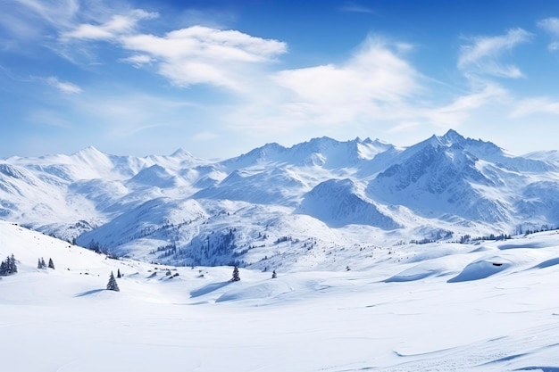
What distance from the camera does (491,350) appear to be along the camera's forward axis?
40.9ft

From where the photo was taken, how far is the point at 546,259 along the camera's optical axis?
44781 mm

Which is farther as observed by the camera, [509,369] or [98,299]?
[98,299]

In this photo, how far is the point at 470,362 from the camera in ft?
38.2

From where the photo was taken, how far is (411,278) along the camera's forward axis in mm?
52000

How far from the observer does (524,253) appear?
49406 millimetres

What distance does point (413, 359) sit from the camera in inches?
546

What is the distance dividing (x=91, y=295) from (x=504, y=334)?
53.5m

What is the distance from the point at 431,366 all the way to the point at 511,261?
128 feet

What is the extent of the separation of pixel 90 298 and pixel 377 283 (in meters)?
35.6

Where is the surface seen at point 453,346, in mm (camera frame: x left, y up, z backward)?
(-5887, -5448, -14727)

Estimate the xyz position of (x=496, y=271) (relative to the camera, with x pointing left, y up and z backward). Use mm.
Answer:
(-21567, -8503, -43094)

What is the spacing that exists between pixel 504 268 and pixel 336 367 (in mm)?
36046

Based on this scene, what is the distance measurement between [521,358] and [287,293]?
37.0 meters

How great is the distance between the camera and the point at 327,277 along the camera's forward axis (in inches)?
2662

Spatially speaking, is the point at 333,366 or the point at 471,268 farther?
the point at 471,268

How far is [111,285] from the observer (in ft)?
200

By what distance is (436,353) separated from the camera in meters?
13.9

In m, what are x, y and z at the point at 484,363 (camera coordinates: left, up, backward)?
(-5.36, -4.65, -11.36)

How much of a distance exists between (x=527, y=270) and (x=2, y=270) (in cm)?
7905

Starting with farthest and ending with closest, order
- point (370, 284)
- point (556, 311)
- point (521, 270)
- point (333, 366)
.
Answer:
point (370, 284) > point (521, 270) > point (556, 311) > point (333, 366)

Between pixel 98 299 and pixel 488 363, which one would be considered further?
pixel 98 299

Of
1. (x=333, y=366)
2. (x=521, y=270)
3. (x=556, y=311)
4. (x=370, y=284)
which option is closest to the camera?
(x=333, y=366)
